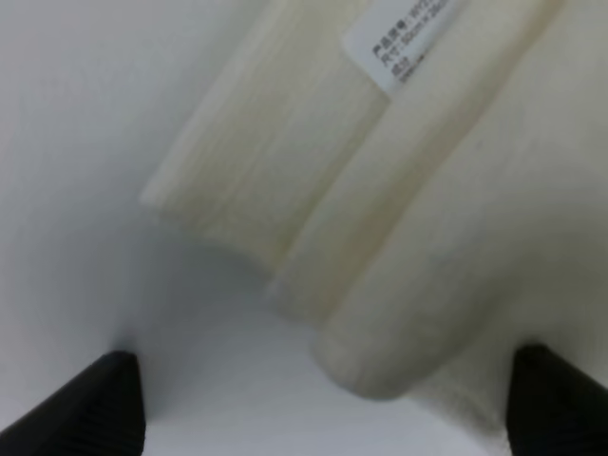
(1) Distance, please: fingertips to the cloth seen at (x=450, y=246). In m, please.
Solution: 0.038 m
